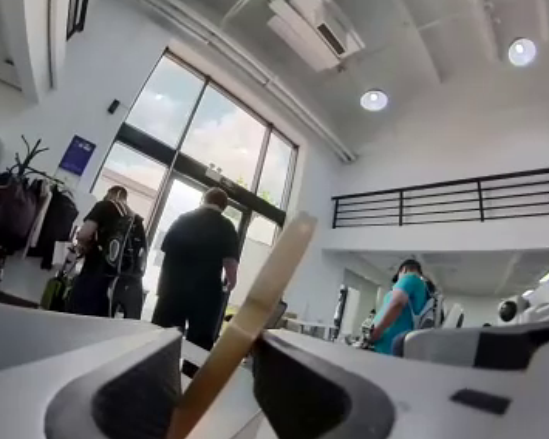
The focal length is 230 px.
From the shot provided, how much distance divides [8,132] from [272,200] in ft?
14.769

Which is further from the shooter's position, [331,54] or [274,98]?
[274,98]

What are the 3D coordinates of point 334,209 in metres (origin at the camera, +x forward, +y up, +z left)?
(5.948, 0.247, -1.512)

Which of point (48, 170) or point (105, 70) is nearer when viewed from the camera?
point (48, 170)

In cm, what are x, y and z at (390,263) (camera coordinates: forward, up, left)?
(578.9, -108.8, -292.6)

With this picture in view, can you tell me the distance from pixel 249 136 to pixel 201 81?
4.674 ft

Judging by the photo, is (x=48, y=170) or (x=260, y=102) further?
(x=260, y=102)

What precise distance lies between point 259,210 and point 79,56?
3901mm

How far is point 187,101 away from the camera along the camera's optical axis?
11.520ft

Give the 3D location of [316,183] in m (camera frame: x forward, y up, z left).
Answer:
(5.536, 0.843, -0.987)

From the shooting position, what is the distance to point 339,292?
6.166 metres

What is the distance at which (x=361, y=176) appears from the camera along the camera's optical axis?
5758 millimetres

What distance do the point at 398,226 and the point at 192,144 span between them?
4268 millimetres

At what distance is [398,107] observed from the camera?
548.0 centimetres

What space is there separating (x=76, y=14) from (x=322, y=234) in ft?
19.919

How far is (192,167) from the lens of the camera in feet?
11.430

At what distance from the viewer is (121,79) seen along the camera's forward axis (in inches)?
97.49

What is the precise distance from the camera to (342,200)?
5871 millimetres

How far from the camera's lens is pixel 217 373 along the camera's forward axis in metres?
0.075

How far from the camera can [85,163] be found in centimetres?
213.0

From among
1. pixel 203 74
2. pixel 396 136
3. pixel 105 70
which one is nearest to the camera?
pixel 105 70

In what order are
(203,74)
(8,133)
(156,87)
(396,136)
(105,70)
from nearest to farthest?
(8,133)
(105,70)
(156,87)
(203,74)
(396,136)

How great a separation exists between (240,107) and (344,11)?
9.179 feet
